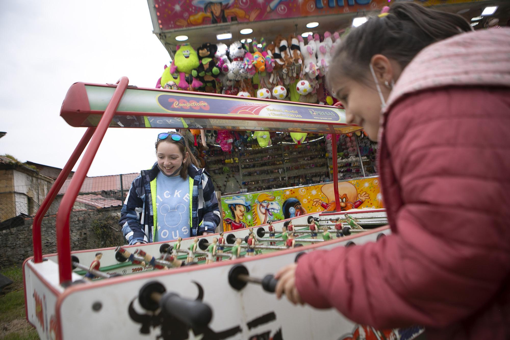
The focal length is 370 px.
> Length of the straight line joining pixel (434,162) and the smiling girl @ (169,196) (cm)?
About 150.6 centimeters.
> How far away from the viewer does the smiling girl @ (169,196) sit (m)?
1.920 meters or so.
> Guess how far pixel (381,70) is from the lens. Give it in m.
Close to 0.825 meters.
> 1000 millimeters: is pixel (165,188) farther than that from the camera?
Yes.
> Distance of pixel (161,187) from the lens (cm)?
193.6 centimeters.
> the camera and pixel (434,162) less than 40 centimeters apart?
No.
